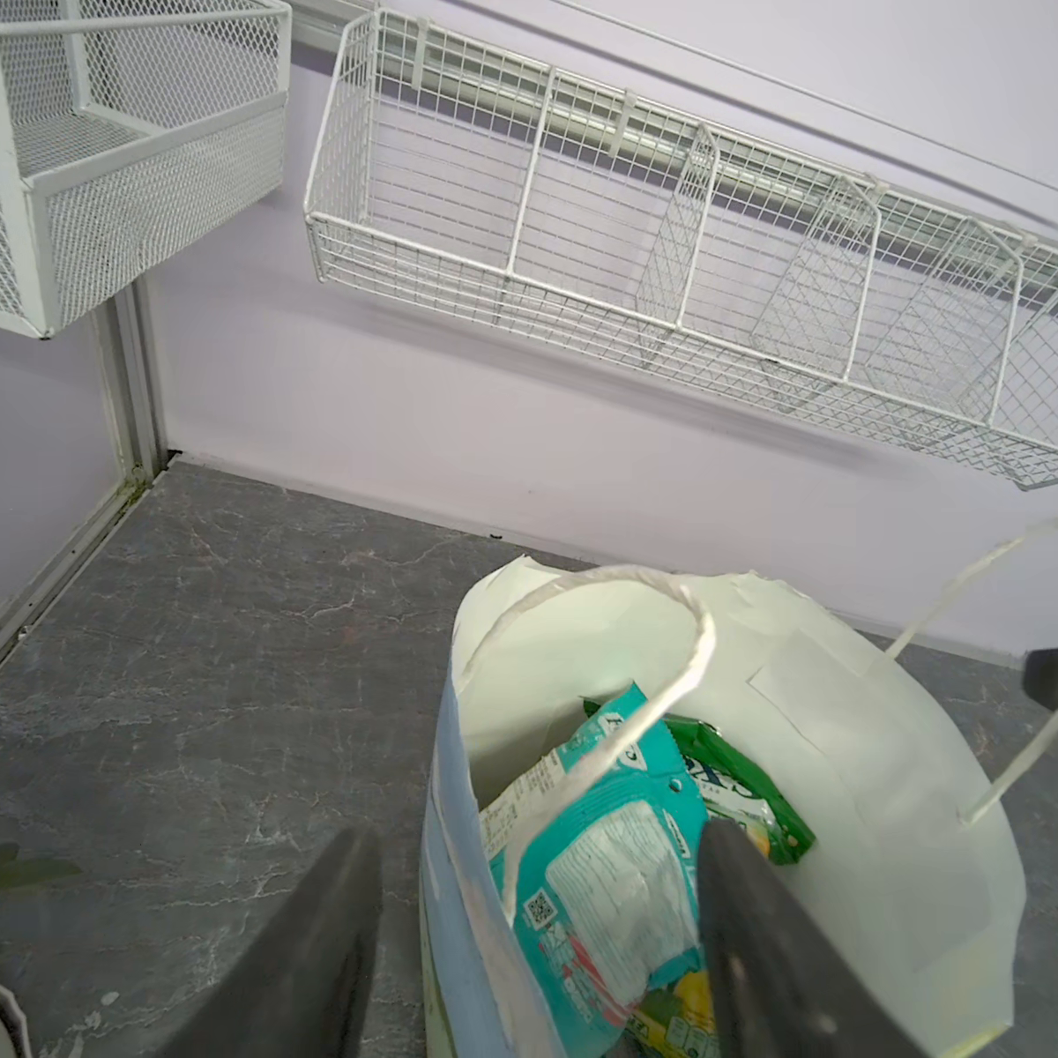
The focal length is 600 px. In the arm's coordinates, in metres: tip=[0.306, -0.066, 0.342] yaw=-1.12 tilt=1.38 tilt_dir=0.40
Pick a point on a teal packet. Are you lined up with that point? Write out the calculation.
Teal packet: at (607, 880)
Where the gripper would land if lowered vertically: below the picture
Offset right in the picture: about 0.082 m
Offset up in the picture: about 0.070 m
Picture right, in the arm's axes = (cos(yaw), sin(yaw)) = (cos(-1.12), sin(-1.12)) = (0.436, -0.900)
Picture up, in the arm's axes = (-sin(yaw), cos(yaw)) = (0.900, 0.436)
Move = offset right * picture right + offset up * picture up = 0.082 * (0.436, -0.900) + 0.070 * (0.900, 0.436) = (0.099, -0.043) m
Goal = tip + move = (0.306, -0.066) + (0.099, -0.043) = (0.405, -0.109) m
Distance to move = sqrt(0.099^2 + (-0.043)^2) = 0.108 m
Lined up (within 0.02 m)? 0.108 >= 0.02, so no
